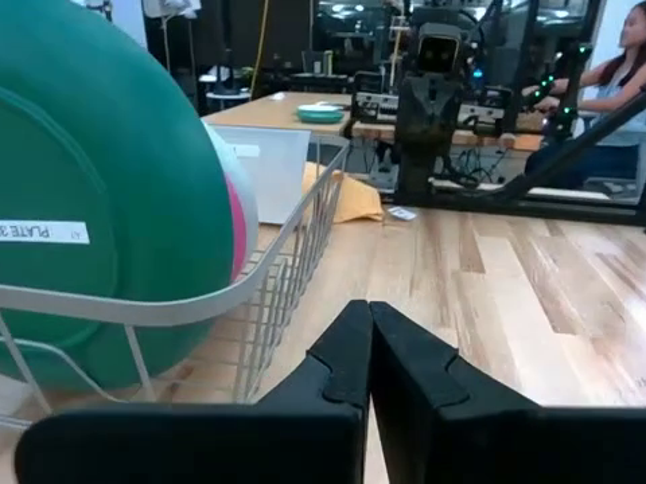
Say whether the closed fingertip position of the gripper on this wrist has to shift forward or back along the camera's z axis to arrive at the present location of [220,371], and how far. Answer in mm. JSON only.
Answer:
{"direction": "forward", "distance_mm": 192}

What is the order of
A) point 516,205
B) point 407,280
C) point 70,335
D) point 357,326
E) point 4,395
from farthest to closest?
point 516,205, point 407,280, point 4,395, point 70,335, point 357,326

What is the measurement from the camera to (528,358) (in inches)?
12.95

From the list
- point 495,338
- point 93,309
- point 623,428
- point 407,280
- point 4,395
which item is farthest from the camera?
point 407,280

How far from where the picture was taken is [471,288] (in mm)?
407

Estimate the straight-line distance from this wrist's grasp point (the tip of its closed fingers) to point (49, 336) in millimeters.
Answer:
180

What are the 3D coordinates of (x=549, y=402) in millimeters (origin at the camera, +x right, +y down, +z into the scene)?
(154, 109, 291)

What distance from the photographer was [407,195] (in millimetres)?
606

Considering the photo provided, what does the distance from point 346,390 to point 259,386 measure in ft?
0.801

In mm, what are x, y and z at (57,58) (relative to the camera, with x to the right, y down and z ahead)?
(-116, -80, 190)

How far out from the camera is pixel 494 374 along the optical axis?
31.2 cm

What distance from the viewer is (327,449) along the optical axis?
35 mm

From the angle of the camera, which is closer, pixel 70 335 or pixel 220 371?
pixel 70 335

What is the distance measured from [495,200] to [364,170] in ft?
0.643

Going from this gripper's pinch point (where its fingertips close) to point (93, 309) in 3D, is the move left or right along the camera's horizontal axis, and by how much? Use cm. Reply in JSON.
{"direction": "left", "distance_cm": 10.2}

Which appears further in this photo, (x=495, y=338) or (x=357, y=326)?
(x=495, y=338)

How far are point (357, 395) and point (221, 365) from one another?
10.45 inches

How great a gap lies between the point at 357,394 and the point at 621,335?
386mm

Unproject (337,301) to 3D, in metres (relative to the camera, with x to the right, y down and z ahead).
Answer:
(0.012, 0.052, 0.381)

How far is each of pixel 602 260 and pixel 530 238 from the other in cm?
7.6

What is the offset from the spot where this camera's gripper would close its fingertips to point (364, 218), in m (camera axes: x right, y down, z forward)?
(0.041, -0.050, 0.441)

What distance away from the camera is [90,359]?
0.218m

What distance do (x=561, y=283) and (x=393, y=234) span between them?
18.2 centimetres

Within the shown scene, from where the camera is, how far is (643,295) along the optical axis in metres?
0.410

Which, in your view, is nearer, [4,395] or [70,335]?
[70,335]

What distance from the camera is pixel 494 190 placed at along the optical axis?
611 mm

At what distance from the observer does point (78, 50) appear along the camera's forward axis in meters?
0.195
